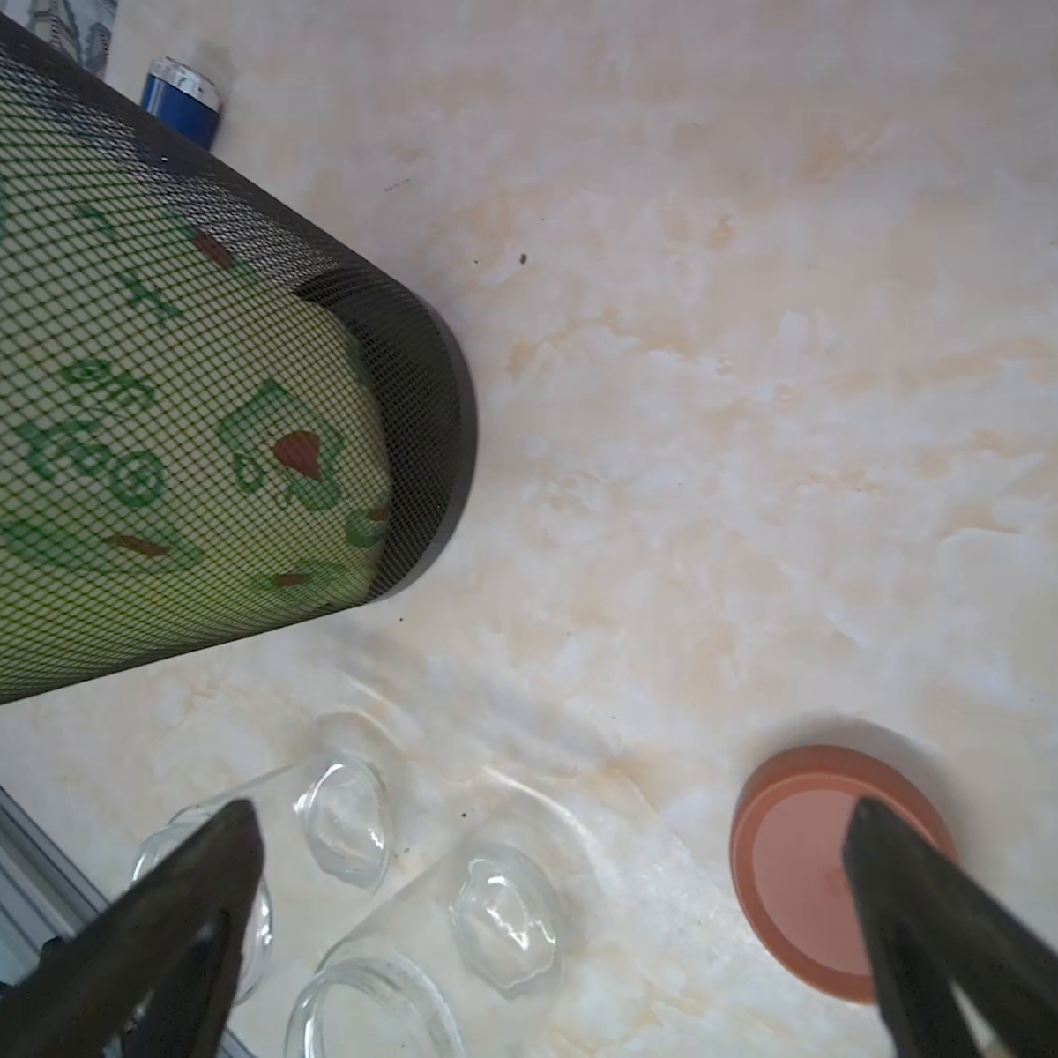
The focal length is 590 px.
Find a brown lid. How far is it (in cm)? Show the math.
Pixel: (802, 791)
Opposite edges: (775, 956), (881, 762)
Apparent span = sqrt((881 - 775)**2 + (956 - 762)**2) = 221 px
Actual span ~ 8.3 cm
Depth = focal length * actual span / apparent span = 590 * 8.3 / 221 = 22.2 cm
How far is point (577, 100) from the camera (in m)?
0.302
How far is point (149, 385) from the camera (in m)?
0.174
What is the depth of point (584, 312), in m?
0.298
